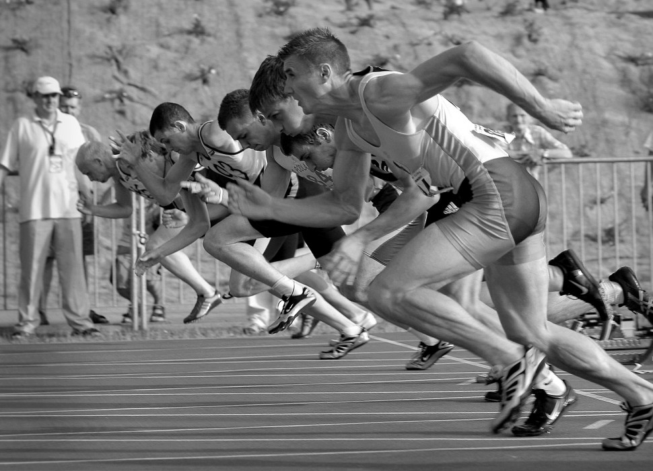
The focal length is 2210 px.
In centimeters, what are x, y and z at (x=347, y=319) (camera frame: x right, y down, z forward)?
(14, 58, 1523)

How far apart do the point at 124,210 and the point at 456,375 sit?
5.82m

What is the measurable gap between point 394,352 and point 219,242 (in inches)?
97.2

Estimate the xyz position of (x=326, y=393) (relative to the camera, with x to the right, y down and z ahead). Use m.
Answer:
(0.00, 0.84, 11.75)

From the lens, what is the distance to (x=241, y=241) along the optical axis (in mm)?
14156

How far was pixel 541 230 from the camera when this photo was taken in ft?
27.4

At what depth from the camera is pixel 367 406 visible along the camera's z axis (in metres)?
10.7

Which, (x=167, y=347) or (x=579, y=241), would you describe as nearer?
(x=167, y=347)

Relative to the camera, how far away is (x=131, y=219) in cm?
1967

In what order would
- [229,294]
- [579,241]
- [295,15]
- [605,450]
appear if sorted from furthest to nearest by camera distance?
[295,15]
[579,241]
[229,294]
[605,450]

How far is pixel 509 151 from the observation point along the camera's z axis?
17.8 metres

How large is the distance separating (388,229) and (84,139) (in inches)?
415

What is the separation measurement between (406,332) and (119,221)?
468 inches

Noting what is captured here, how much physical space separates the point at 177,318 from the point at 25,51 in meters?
15.4

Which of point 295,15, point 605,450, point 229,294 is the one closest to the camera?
point 605,450

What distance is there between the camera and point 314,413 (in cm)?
1035

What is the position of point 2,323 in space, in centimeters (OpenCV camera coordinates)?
(-297, 81, 2022)

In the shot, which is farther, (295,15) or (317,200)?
(295,15)

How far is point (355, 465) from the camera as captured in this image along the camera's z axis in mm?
7613

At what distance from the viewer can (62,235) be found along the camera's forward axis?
18.8m

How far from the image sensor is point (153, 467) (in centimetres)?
766

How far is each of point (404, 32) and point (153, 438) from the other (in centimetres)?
2959

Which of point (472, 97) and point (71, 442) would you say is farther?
point (472, 97)
